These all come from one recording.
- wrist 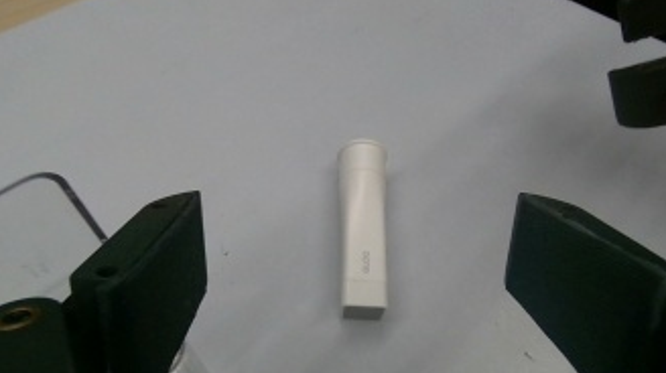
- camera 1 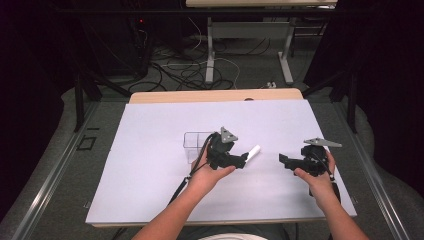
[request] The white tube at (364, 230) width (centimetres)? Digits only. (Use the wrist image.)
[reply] 2.0
